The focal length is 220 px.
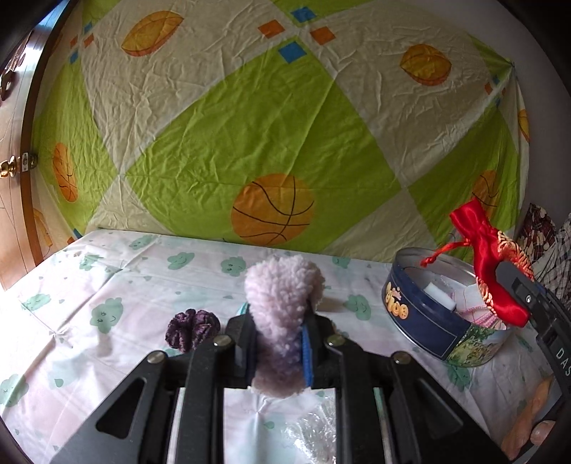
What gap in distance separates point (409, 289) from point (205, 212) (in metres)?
0.361

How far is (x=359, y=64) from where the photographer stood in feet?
0.886

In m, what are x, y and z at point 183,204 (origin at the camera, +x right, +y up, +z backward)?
(-0.180, 0.075, -0.378)

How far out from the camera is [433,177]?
1.211 feet

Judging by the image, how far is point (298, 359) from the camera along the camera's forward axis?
9.0cm

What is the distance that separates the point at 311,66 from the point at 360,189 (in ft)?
0.799

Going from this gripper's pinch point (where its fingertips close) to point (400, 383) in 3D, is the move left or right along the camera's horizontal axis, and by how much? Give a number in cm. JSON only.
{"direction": "right", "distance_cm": 4.0}

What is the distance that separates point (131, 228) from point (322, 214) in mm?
419

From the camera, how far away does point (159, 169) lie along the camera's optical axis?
34.3cm

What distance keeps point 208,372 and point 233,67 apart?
40.6 cm

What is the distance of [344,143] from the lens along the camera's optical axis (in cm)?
33.2

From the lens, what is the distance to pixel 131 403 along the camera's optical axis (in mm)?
44

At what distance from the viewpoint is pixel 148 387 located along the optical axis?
49 mm

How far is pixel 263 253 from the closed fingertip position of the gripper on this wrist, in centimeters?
29.5

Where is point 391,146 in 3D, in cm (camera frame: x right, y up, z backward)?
(20.8, 17.9, -33.5)

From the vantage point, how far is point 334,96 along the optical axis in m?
0.299

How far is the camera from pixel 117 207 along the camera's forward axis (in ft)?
1.257

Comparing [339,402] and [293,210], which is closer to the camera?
[339,402]

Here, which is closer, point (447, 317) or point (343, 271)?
point (447, 317)

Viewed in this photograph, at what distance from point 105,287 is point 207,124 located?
0.308 m

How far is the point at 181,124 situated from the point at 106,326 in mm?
333

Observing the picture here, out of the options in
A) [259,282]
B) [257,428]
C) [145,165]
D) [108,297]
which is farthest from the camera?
[145,165]

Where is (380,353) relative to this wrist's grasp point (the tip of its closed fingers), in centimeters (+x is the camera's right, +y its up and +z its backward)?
(12.2, -9.6, -8.6)

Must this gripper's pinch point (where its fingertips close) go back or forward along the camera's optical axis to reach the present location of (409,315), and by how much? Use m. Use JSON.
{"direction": "forward", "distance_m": 0.111}

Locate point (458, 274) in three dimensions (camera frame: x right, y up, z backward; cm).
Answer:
(40.3, -6.9, -36.6)

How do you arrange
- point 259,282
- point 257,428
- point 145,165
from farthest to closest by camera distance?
point 145,165, point 257,428, point 259,282
